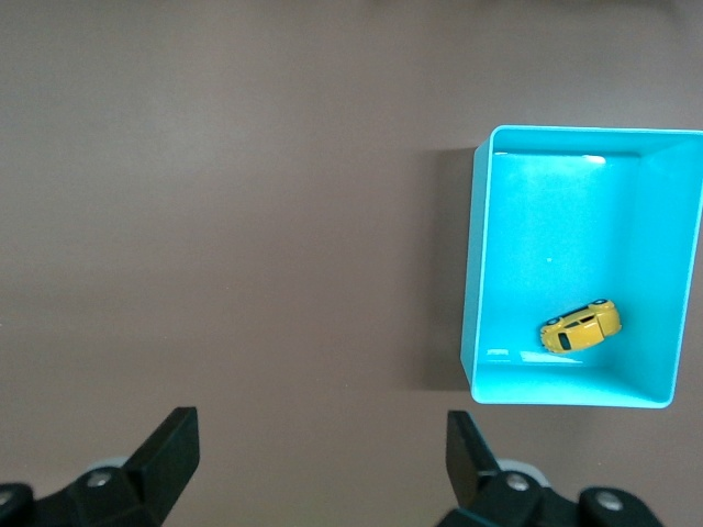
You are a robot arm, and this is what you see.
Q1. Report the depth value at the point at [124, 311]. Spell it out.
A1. six hundred millimetres

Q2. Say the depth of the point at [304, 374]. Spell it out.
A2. six hundred nine millimetres

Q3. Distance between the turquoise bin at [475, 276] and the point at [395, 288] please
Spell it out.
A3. one hundred nineteen millimetres

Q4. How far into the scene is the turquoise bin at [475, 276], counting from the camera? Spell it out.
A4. five hundred ten millimetres

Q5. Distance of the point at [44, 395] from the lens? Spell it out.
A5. six hundred twenty millimetres

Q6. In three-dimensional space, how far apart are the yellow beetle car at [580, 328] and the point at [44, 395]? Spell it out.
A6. seven hundred sixty-four millimetres

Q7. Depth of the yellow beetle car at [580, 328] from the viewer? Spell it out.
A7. five hundred fifty-five millimetres

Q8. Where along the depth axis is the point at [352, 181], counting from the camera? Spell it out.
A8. five hundred sixty-nine millimetres

